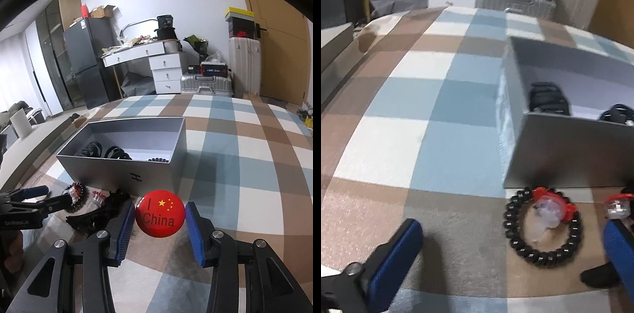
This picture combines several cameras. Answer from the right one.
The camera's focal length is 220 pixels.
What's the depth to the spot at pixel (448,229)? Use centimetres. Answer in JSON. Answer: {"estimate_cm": 12.7}
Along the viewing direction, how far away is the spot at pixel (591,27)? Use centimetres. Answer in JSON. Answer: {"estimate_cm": 167.1}
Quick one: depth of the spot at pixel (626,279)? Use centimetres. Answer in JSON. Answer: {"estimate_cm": 6.8}
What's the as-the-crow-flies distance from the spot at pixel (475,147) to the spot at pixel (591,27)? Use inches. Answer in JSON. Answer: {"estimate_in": 87.4}
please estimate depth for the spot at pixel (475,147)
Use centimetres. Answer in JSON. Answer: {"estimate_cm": 16.7}
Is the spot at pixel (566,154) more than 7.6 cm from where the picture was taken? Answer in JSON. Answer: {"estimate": true}
